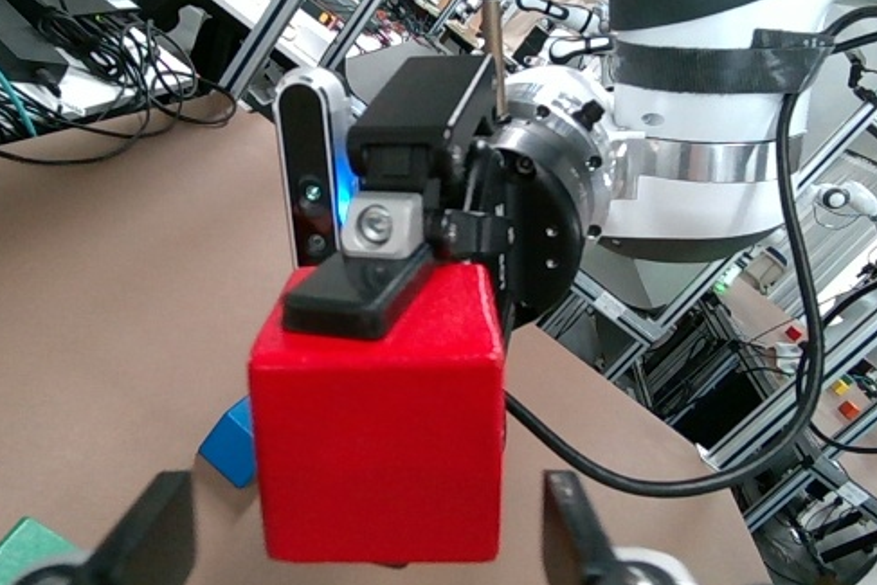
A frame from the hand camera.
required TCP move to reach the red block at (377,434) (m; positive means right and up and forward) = (0.00, 0.02, -0.01)
